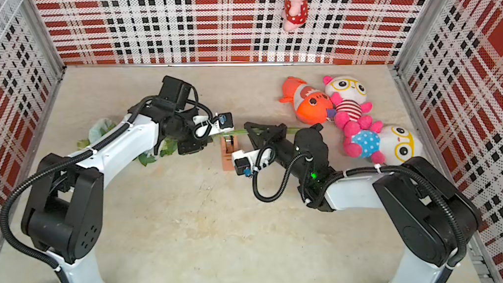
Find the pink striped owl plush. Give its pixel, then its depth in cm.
(348, 95), 106.3 cm
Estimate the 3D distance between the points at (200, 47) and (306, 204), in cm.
70.8
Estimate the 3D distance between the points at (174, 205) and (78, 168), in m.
0.459
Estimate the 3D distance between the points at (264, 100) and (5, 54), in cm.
75.4
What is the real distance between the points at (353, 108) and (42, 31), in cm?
97.3
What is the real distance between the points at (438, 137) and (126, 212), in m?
0.931
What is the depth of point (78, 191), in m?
0.480
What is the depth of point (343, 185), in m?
0.646
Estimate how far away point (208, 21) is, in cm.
116.5
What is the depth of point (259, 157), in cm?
78.9
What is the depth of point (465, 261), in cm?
84.4
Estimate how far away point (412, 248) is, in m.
0.516
